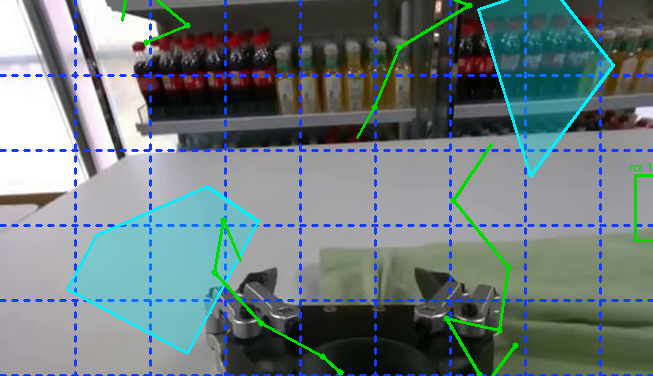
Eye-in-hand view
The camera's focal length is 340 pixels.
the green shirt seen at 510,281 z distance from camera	25.0 cm.
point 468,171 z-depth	44.4 cm.
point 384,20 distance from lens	127.3 cm.
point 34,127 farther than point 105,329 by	152.3 cm.
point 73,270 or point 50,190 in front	Point 73,270.
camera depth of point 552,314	22.1 cm.
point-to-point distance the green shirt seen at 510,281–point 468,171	22.1 cm.
